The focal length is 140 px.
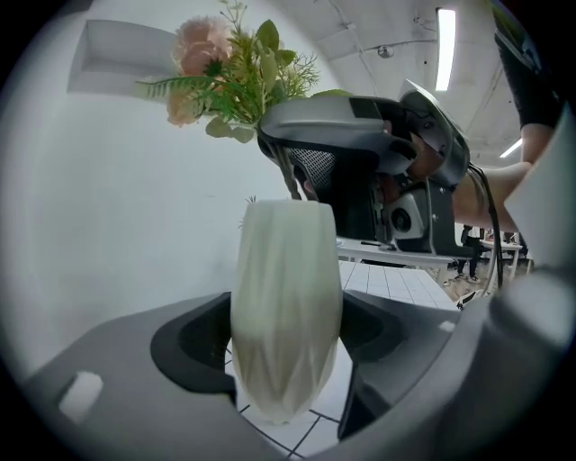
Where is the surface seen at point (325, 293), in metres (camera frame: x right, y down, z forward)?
(0.019, 0.032, 0.061)

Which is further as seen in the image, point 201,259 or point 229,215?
point 229,215

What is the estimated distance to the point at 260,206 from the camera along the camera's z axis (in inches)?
2.59

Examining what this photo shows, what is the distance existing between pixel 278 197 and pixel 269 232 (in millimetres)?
631

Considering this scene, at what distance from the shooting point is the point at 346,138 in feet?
0.232

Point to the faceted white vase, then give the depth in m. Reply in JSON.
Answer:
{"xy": [286, 315], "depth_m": 0.058}

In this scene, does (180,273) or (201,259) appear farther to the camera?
(201,259)

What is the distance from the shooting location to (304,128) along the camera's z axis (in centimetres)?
6.8

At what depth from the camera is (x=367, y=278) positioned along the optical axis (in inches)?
17.61

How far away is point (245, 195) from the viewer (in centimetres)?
52.4

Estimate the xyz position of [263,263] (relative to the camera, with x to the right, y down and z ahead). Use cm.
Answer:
(-1.1, 1.6, 6.2)

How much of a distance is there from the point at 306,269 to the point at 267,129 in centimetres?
8.4

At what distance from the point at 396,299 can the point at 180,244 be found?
64.2 centimetres

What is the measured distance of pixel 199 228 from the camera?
0.393 m

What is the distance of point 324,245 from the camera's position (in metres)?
0.065

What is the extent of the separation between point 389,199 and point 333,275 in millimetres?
79

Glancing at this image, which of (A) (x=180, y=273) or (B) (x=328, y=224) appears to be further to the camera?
(A) (x=180, y=273)

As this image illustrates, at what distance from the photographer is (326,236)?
6.6cm
